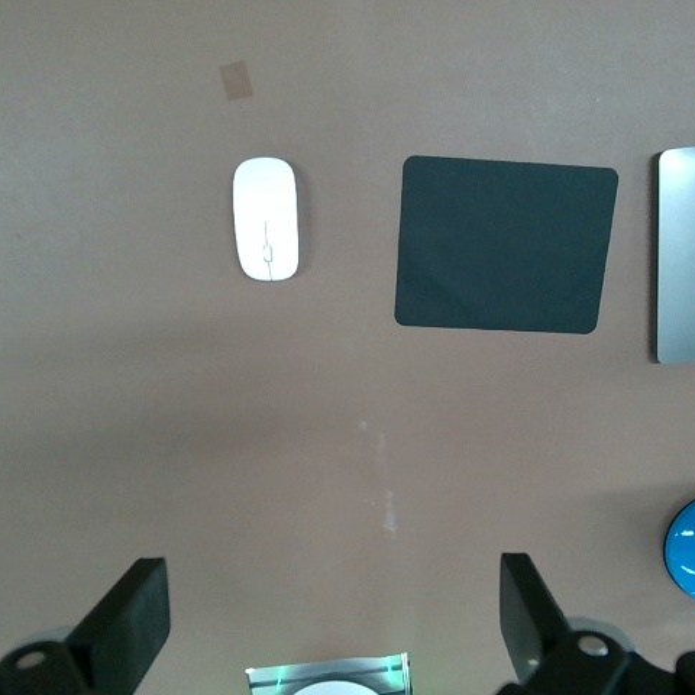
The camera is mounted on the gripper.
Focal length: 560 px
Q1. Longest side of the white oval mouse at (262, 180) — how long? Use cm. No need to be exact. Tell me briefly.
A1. About 11 centimeters, I think.

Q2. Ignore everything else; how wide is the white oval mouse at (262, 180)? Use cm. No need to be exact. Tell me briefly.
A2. 6 centimeters

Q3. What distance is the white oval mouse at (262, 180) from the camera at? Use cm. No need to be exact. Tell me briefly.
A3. Roughly 51 centimeters.

